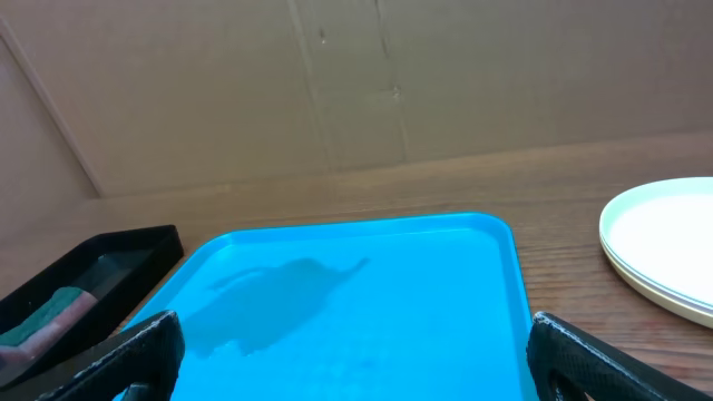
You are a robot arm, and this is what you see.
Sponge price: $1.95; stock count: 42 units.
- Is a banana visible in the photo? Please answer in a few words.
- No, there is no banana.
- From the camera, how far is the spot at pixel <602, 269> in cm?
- That's 32.2 cm.
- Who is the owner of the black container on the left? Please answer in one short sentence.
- The photo does not reveal who owns the black container.
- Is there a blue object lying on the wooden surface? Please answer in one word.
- Yes
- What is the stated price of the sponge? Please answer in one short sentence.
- The stated price of the sponge is $1.95.
